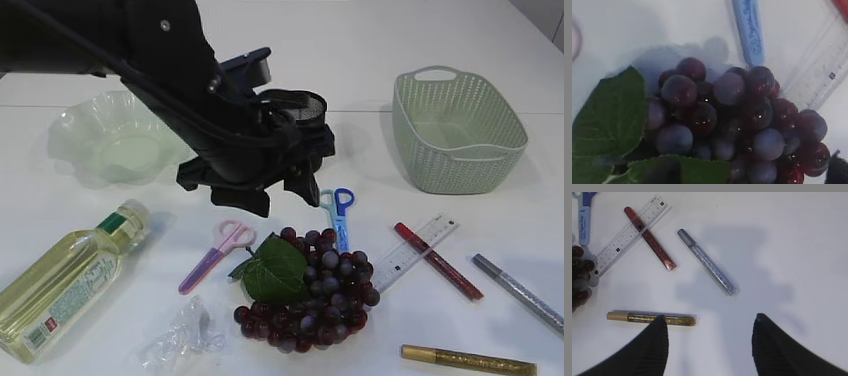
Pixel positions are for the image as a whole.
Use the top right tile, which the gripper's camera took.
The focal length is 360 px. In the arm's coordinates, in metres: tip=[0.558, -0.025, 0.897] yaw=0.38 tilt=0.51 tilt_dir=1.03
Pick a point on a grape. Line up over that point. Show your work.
Grape: at (732, 152)
Going straight down, the gripper lands at: (693, 138)
Gap right in the picture ≈ 0.029 m
Gap up in the picture ≈ -0.014 m
Picture right, in the arm's axes = (cos(yaw), sin(yaw)) = (cos(0.38), sin(0.38)) = (0.929, 0.371)
Picture up, in the arm's axes = (-sin(yaw), cos(yaw)) = (-0.371, 0.929)
Move = gap right * picture right + gap up * picture up = 0.029 * (0.929, 0.371) + (-0.014) * (-0.371, 0.929) = (0.032, -0.002) m
Target = tip + move = (0.558, -0.025) + (0.032, -0.002) = (0.590, -0.027) m
Distance to move = sqrt(0.032^2 + (-0.002)^2) = 0.032 m
Lined up before the move (within 0.02 m)? 0.032 >= 0.02, so no
